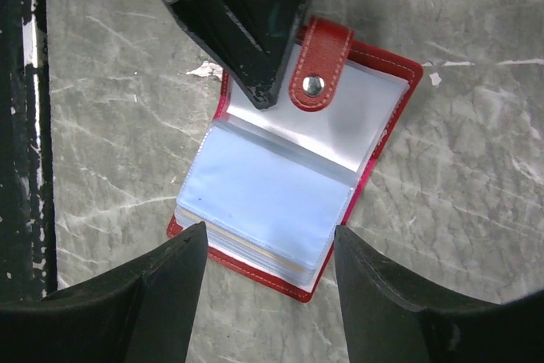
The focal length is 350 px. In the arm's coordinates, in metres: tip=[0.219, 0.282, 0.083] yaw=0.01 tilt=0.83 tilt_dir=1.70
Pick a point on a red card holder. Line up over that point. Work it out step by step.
Red card holder: at (333, 53)
Going straight down, the gripper lands at: (284, 218)
Error right in the image ≈ 0.027 m
Error up in the image ≈ 0.079 m
Image right, in the arm's axes = (cos(yaw), sin(yaw)) = (cos(0.01), sin(0.01)) = (1.000, 0.010)
Image up, in the arm's axes = (-sin(yaw), cos(yaw)) = (-0.010, 1.000)
Move = error right * image right + error up * image up = 0.027 * (1.000, 0.010) + 0.079 * (-0.010, 1.000) = (0.026, 0.079) m
Goal = tip + move = (0.219, 0.282) + (0.026, 0.079) = (0.245, 0.361) m
Length of the move = sqrt(0.026^2 + 0.079^2) = 0.083 m
Already lined up (within 0.02 m)? 0.083 >= 0.02, so no
